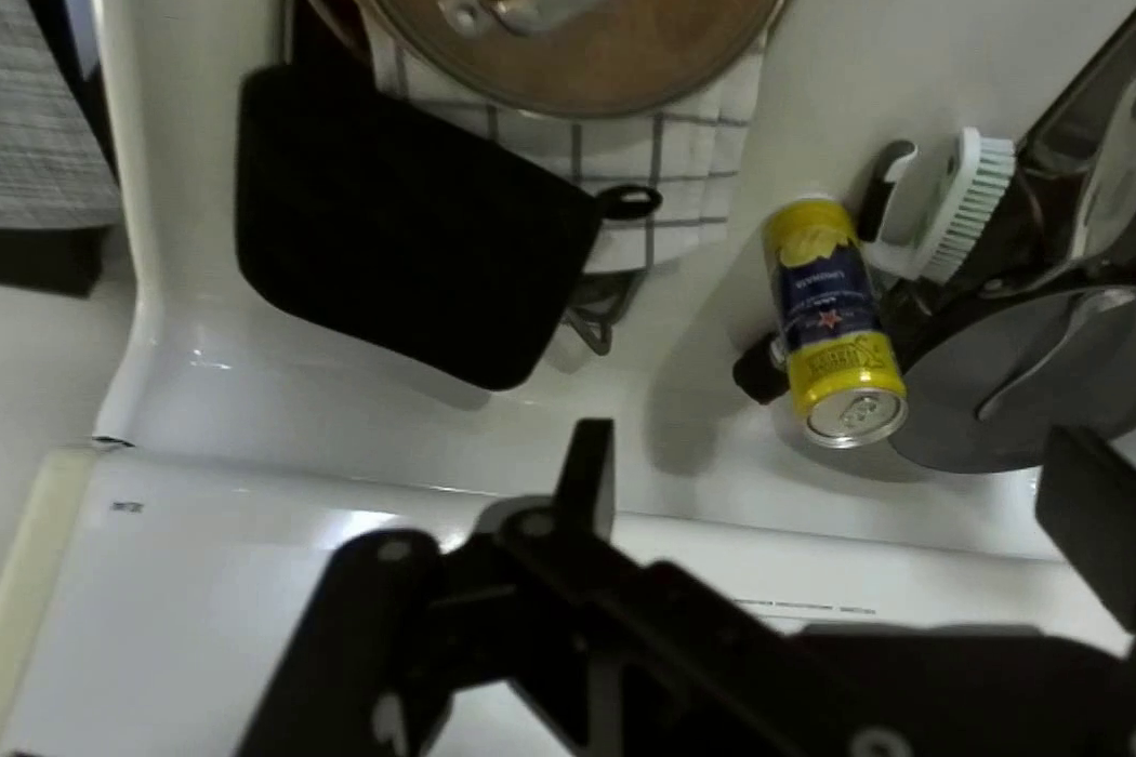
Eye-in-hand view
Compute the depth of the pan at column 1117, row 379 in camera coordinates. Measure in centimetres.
~55.5 cm
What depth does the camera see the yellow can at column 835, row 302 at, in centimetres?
~42.0 cm
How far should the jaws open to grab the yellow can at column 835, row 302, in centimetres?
~5.9 cm
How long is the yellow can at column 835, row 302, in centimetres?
~14.9 cm
